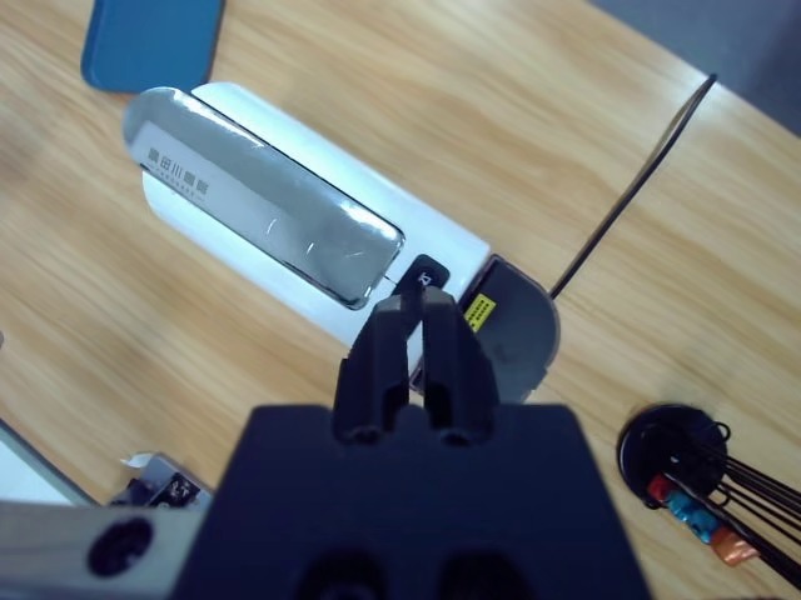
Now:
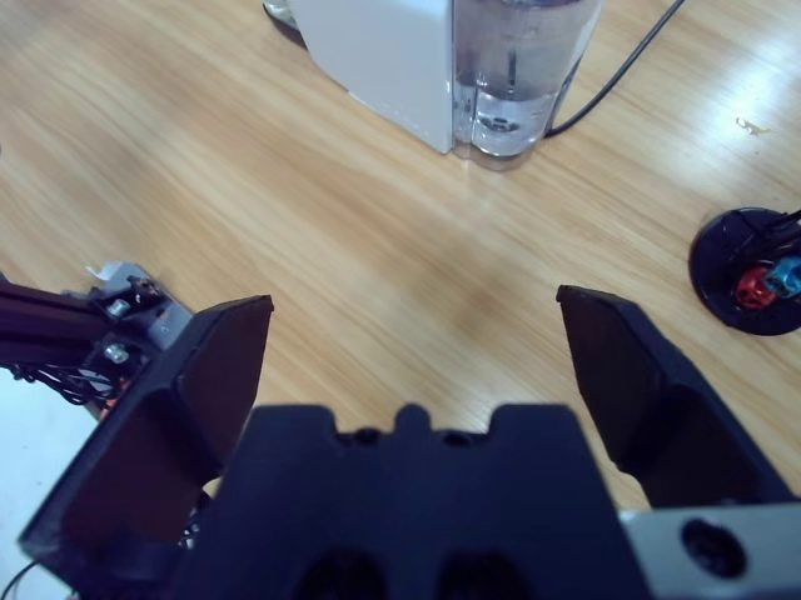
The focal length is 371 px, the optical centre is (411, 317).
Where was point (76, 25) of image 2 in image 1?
[39, 198]
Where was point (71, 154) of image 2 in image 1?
[76, 346]
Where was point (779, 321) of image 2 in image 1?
hidden
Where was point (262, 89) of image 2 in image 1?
[244, 286]
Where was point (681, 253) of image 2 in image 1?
[610, 440]
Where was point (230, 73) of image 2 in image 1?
[212, 268]
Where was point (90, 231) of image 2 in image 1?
[113, 422]
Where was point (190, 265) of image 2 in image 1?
[208, 453]
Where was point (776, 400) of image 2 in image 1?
[674, 552]
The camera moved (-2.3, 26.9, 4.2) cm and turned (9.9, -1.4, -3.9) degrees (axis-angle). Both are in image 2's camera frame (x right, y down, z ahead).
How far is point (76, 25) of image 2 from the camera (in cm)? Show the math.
In image 1: (39, 198)
Lens distortion: too large to triangulate
Depth by eye ≈ 43.8 cm
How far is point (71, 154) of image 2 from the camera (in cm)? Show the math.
In image 1: (76, 346)
Lens distortion: too large to triangulate
Depth by eye ≈ 40.5 cm
